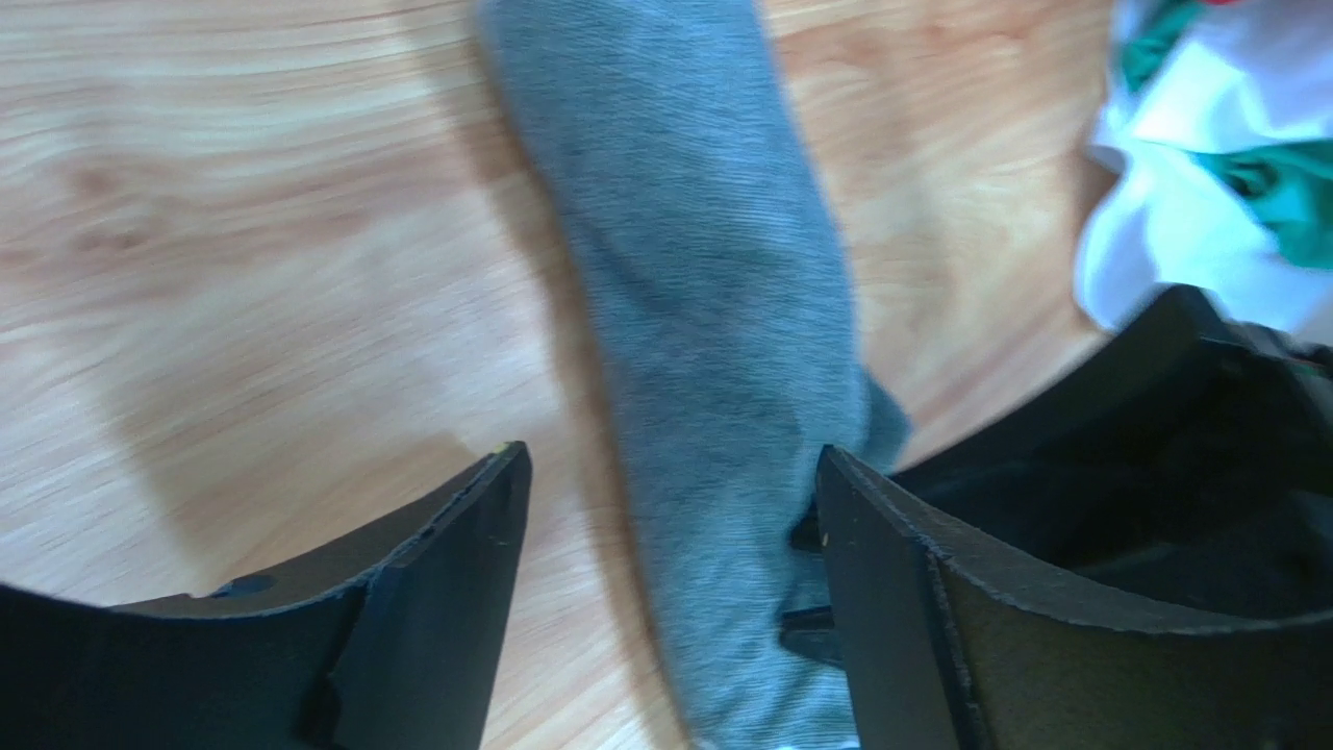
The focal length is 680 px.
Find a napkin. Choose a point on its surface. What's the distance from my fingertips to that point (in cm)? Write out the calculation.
Where the fingertips would meet: pixel (672, 467), depth ≈ 14.9 cm
Napkin: pixel (703, 313), depth ≈ 17.8 cm
Forward = object depth - fingertip depth = 17.8 - 14.9 = 2.9 cm
Right of the fingertips ≈ 0.8 cm
Down from the fingertips ≈ -3.7 cm
Total distance = √(forward² + right² + down²) = √(2.9² + 0.8² + (-3.7)²) = 4.8 cm
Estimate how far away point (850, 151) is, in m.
0.24
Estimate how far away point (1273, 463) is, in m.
0.14
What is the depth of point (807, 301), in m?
0.18
